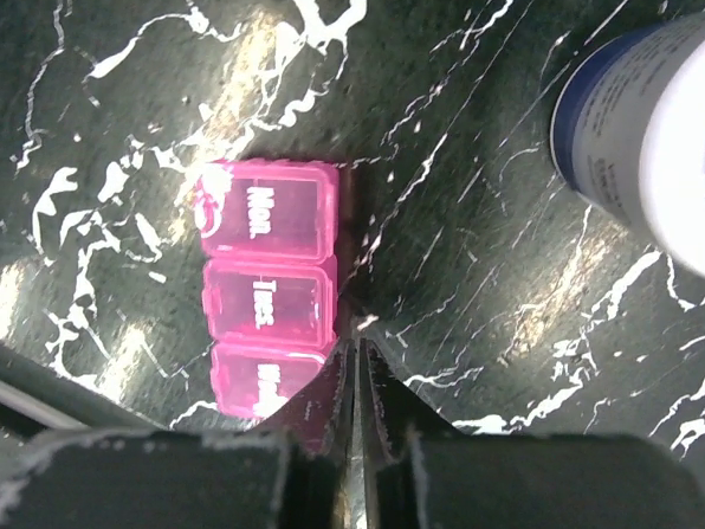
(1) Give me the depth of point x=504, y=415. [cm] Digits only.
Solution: 17.1
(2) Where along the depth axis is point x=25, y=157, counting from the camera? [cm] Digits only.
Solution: 15.9
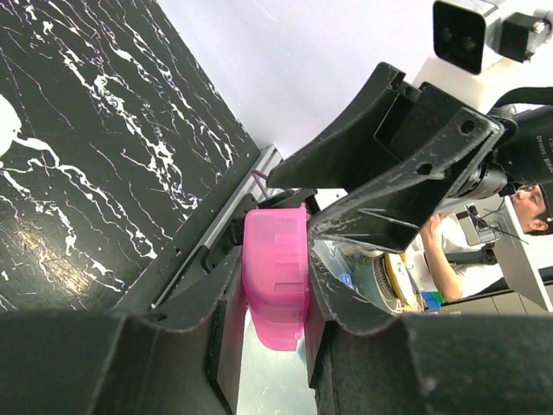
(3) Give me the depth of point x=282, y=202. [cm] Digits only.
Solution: 45.6
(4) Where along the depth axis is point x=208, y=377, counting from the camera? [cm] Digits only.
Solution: 6.2
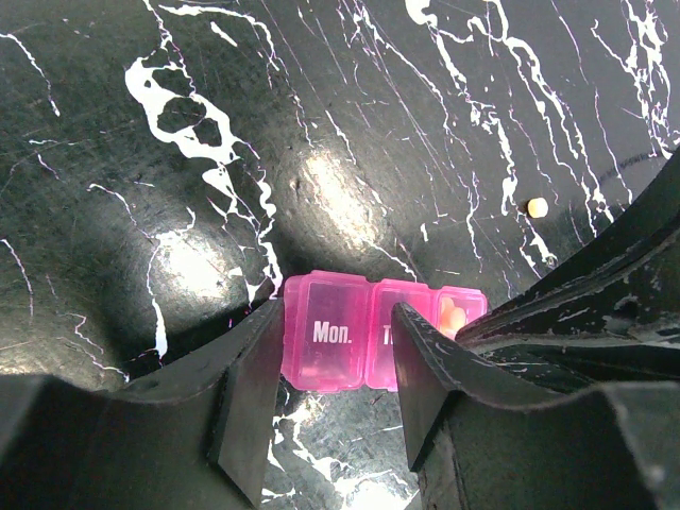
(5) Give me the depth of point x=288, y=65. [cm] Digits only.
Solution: 16.2
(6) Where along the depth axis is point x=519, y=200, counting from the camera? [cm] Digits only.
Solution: 22.0
